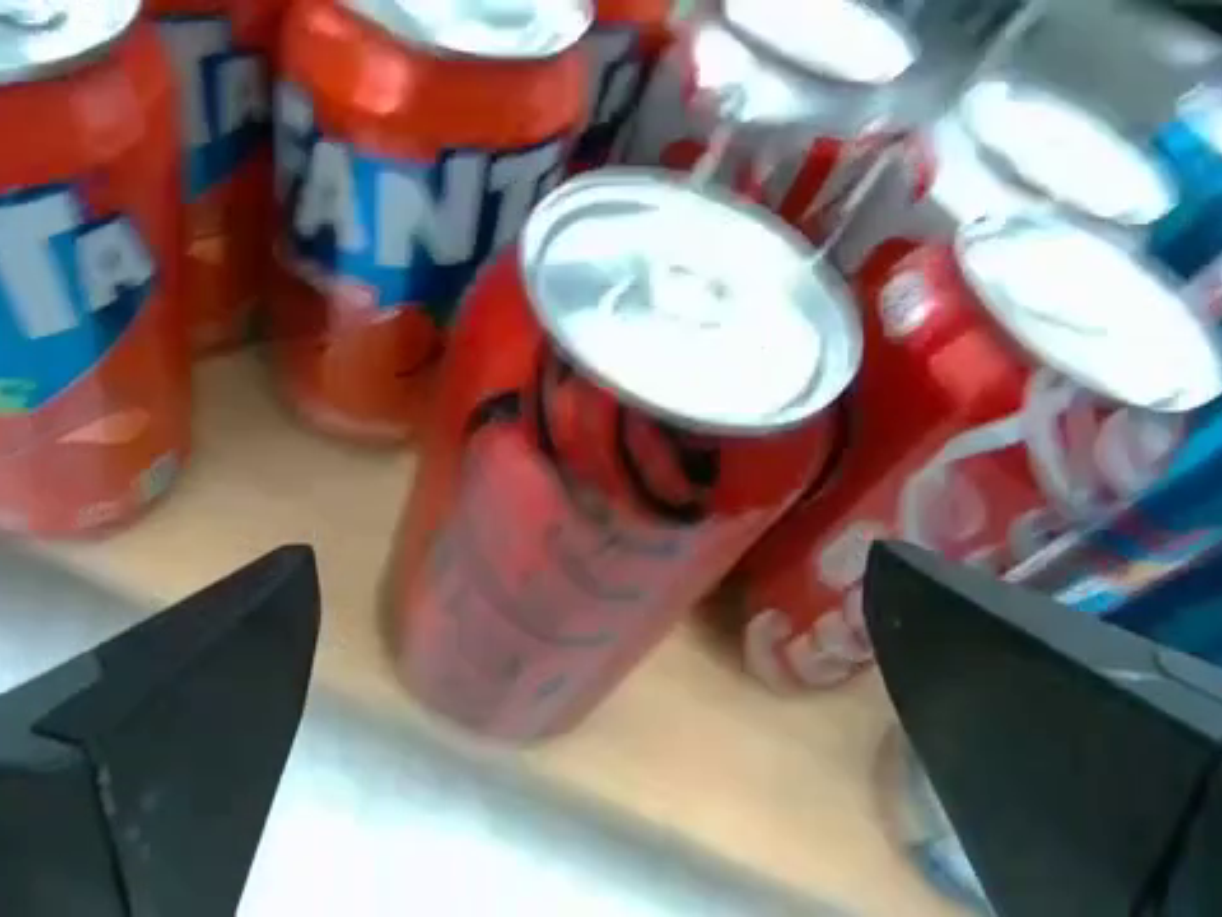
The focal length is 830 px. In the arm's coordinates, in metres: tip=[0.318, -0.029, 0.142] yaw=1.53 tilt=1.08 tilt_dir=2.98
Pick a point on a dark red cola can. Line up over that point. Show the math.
Dark red cola can: at (632, 436)
Spot straight below the gripper: (415, 886)
Gap right in the picture ≈ 0.006 m
Gap up in the picture ≈ 0.025 m
Picture right, in the arm's axes = (cos(yaw), sin(yaw)) = (cos(1.53), sin(1.53)) = (0.041, 0.999)
Picture up, in the arm's axes = (-sin(yaw), cos(yaw)) = (-0.999, 0.041)
Move = gap right × picture right + gap up × picture up = 0.006 × (0.041, 0.999) + 0.025 × (-0.999, 0.041) = (-0.025, 0.007) m
New position = tip + move = (0.318, -0.029) + (-0.025, 0.007) = (0.293, -0.022) m
Distance to move = √((-0.025)² + 0.007²) = 0.026 m
Lined up to begin with (within 0.02 m)? 0.026 ≥ 0.02, so no
